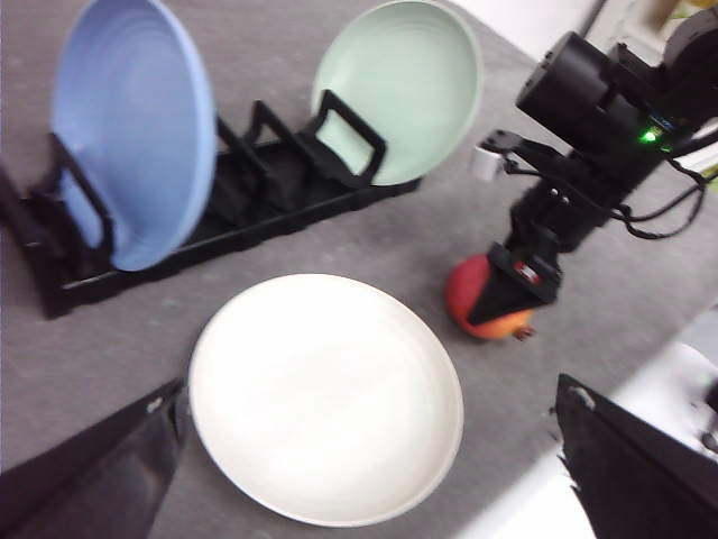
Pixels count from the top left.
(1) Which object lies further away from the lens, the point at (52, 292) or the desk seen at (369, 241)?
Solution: the desk seen at (369, 241)
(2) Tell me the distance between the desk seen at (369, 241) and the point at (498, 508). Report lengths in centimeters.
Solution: roughly 27.4 cm
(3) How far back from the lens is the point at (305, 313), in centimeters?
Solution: I'd estimate 43.6 cm.
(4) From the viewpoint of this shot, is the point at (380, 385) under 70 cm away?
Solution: Yes.
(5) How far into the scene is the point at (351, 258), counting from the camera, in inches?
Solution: I'd say 20.1 in.
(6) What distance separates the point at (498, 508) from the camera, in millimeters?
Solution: Depth: 386 mm.
